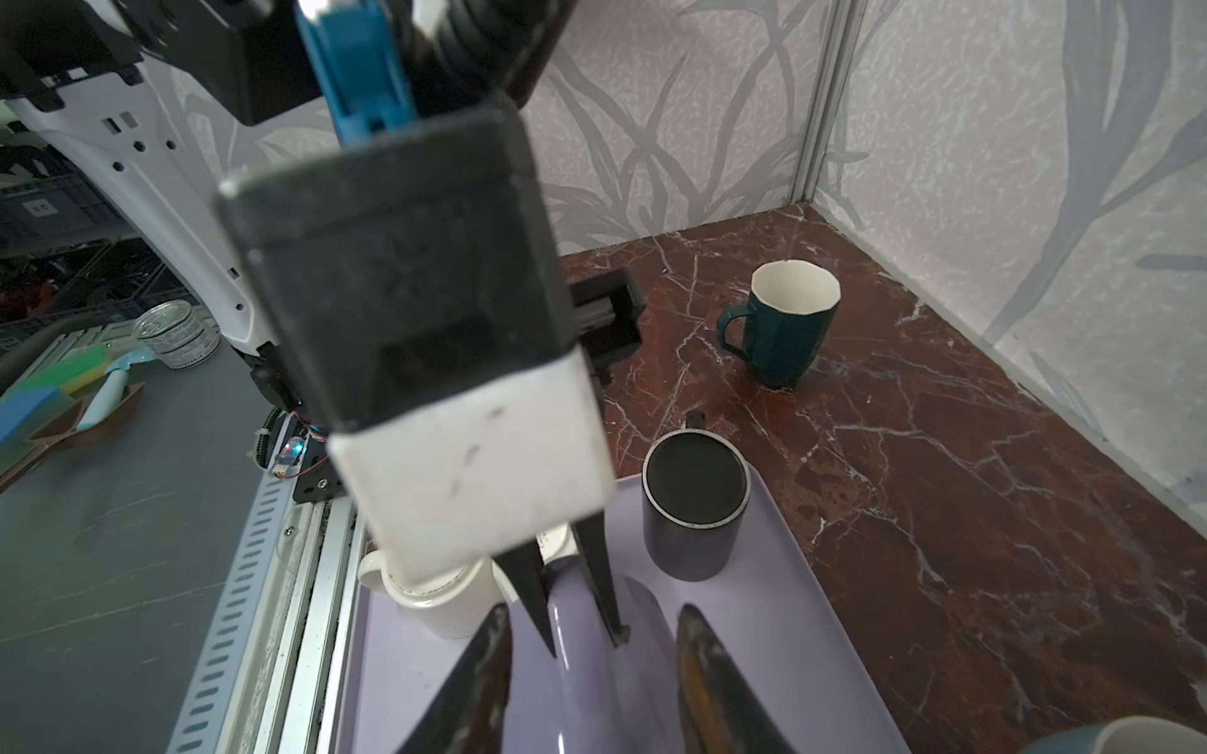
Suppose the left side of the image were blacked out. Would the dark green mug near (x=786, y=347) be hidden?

no

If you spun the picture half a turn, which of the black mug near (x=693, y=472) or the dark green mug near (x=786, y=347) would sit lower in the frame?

the dark green mug

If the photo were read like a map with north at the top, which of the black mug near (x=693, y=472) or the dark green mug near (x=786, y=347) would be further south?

the black mug

